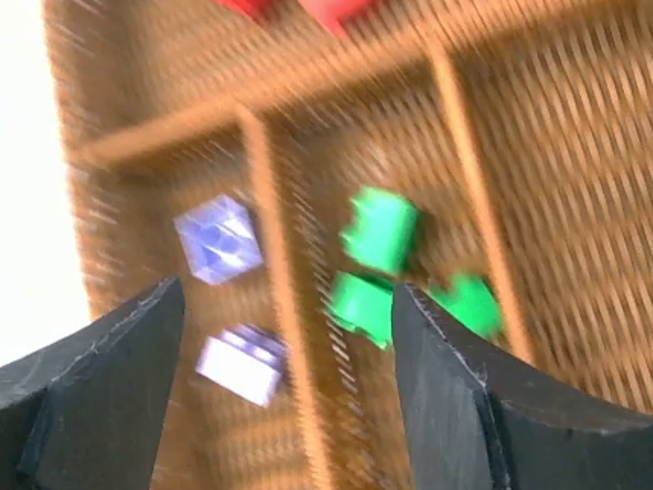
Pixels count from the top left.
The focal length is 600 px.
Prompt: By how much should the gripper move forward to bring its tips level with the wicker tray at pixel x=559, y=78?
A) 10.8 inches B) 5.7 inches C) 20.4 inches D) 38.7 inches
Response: B) 5.7 inches

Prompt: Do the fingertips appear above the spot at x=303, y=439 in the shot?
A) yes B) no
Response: A) yes

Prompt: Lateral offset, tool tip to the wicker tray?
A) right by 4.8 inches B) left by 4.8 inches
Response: A) right by 4.8 inches

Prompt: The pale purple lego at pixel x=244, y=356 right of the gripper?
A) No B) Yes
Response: A) No

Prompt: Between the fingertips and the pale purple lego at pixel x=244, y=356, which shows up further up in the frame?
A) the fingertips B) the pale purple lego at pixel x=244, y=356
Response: A) the fingertips

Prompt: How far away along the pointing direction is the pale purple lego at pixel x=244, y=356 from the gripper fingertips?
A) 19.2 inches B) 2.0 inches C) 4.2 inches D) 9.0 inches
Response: B) 2.0 inches

